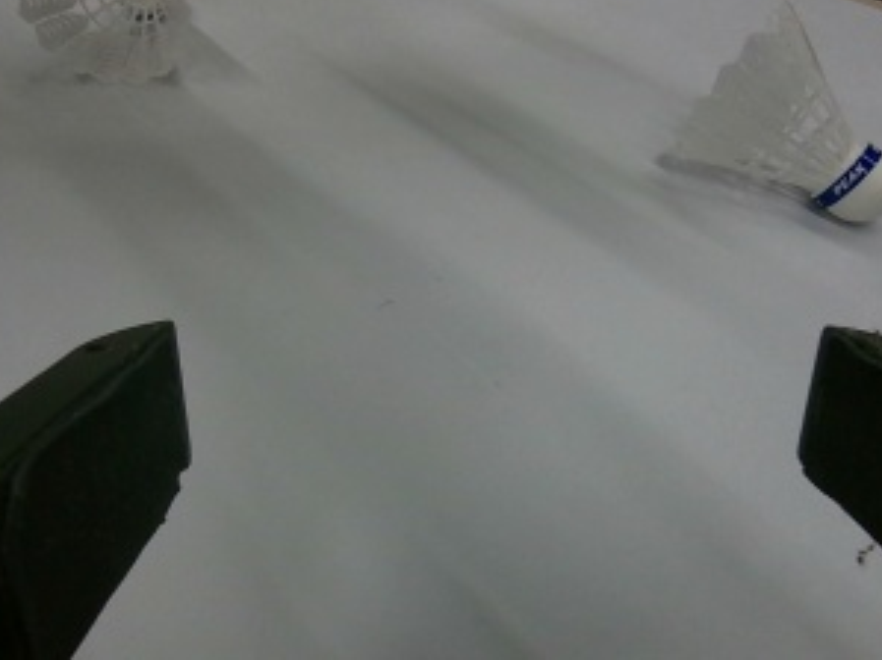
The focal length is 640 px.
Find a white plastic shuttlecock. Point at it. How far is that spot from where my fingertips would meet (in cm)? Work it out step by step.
Where the fingertips would meet: at (488, 354), depth ≈ 11.2 cm
White plastic shuttlecock: at (768, 131), depth ≈ 24.4 cm
Ahead = object depth - fingertip depth = 24.4 - 11.2 = 13.2 cm
Right of the fingertips ≈ 11.8 cm
Down from the fingertips ≈ -7.6 cm
Total distance = √(ahead² + right² + down²) = √(13.2² + 11.8² + (-7.6)²) = 19.3 cm
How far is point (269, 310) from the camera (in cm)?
18.7
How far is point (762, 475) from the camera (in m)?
0.16
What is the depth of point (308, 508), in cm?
14.8
